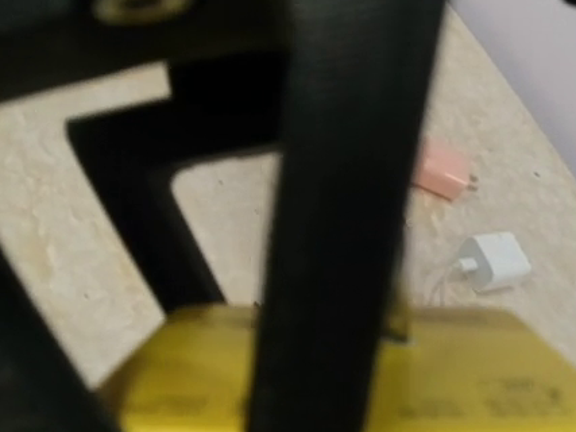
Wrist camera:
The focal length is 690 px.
distance camera to the white charger seen at (495, 261): 51.0 cm.
distance camera to the spot at pixel (275, 327): 5.2 cm.
distance camera to the spot at pixel (115, 143): 12.9 cm.
